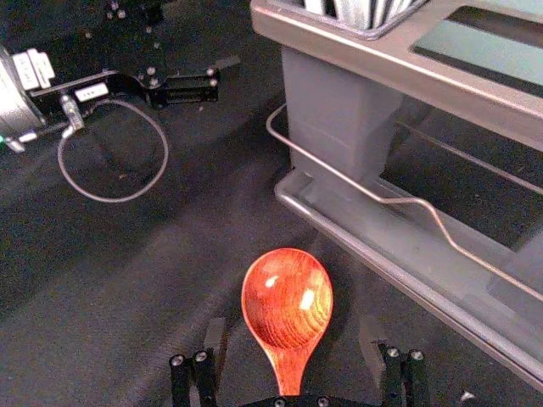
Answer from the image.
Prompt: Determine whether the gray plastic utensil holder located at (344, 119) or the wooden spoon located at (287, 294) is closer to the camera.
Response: gray plastic utensil holder

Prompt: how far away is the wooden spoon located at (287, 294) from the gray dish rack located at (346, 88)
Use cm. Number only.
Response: 13.5

